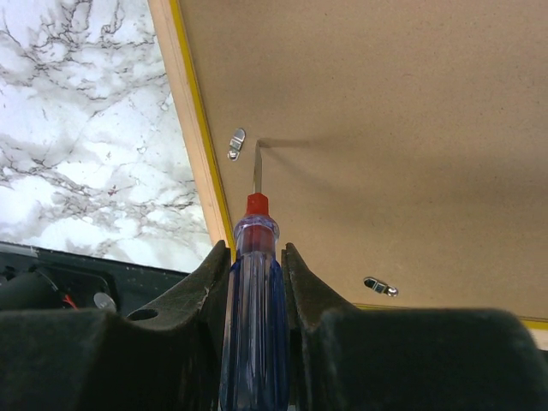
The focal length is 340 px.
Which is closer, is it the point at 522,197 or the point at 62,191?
the point at 522,197

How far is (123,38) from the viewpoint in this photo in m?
0.236

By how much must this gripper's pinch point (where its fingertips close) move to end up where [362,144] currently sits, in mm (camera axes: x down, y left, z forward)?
(-59, -59, 57)

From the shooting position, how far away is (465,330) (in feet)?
0.107

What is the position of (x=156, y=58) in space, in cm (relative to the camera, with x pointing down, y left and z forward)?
(-10.5, 8.5, 23.3)

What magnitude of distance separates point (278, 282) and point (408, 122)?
0.127 meters

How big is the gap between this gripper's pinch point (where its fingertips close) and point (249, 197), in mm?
30

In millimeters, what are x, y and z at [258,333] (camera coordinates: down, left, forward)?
(39, 6, 104)

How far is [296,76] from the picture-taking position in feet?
0.672

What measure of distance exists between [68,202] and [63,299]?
0.415 ft

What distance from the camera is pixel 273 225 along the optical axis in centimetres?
14.9

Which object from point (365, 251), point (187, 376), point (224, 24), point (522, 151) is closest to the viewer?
point (187, 376)

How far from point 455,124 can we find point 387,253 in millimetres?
91

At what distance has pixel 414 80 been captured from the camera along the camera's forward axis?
0.183 metres

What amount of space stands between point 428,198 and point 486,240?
0.042 metres

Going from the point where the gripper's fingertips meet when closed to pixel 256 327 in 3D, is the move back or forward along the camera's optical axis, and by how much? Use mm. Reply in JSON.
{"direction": "back", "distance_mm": 44}

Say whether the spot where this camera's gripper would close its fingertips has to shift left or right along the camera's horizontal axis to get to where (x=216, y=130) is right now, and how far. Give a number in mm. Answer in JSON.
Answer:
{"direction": "left", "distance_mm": 37}

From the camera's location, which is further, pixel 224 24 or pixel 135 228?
pixel 135 228

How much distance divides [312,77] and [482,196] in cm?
12.1

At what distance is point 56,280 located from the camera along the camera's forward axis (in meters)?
0.374

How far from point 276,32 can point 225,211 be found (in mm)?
125

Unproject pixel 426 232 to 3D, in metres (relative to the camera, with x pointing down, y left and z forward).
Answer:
(0.015, -0.095, 0.212)

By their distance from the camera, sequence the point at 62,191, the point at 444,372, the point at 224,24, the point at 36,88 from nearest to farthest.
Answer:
1. the point at 444,372
2. the point at 224,24
3. the point at 36,88
4. the point at 62,191

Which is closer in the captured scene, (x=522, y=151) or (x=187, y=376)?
(x=187, y=376)

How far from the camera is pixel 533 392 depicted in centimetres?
2.9

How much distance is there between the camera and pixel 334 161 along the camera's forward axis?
0.711 ft

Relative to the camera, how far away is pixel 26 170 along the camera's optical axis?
330 mm
